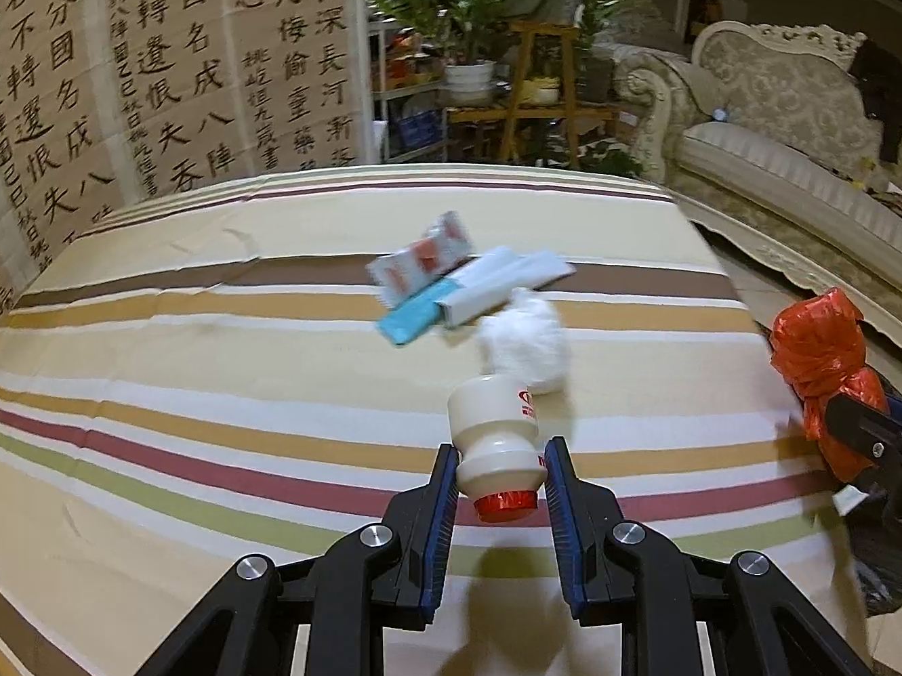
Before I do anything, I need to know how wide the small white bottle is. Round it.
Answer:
2 centimeters.
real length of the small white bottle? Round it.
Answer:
4 centimeters.
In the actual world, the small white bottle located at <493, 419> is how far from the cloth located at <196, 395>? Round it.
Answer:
17 centimeters.
